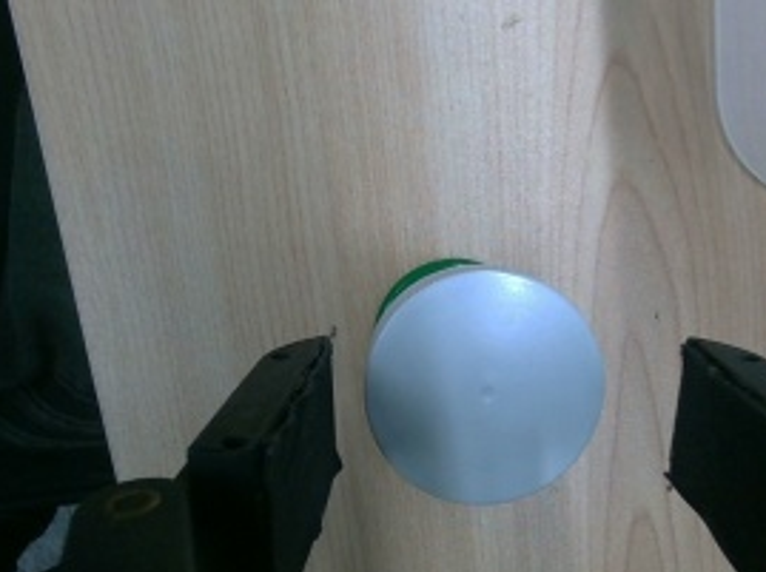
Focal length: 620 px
How wide is the small round container, so I know how far to open the claw?
[a] 0.04 metres
[b] 0.02 metres
=> [a]
